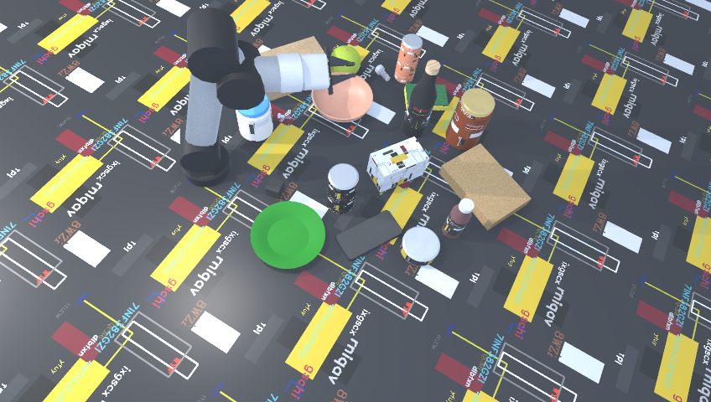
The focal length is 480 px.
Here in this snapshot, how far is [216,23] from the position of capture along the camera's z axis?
803 mm

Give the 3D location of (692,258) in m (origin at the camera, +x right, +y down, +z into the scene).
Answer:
(0.798, 0.136, 1.149)

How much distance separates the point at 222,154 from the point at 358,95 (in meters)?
0.391

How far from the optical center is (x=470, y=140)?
47.13 inches

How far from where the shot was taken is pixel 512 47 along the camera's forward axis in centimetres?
143.5

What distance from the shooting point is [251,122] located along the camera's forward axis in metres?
1.124

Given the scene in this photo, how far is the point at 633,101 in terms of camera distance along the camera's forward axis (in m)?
1.373

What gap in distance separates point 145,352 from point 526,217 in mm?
886

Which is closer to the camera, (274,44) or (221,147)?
(221,147)

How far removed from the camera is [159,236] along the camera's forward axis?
1058 mm

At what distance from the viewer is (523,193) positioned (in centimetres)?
115.0

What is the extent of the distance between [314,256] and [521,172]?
1.872 ft

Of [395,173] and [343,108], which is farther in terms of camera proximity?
[343,108]

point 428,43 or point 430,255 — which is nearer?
point 430,255

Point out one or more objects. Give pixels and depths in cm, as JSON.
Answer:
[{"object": "bottle", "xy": [458, 219], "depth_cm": 103.8}, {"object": "can", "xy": [342, 188], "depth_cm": 101.7}, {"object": "jar", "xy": [256, 121], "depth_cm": 112.3}]

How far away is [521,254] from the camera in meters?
1.114

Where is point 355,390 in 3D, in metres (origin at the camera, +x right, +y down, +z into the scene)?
(-0.001, 0.370, 0.943)

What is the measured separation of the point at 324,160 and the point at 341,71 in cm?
25.9
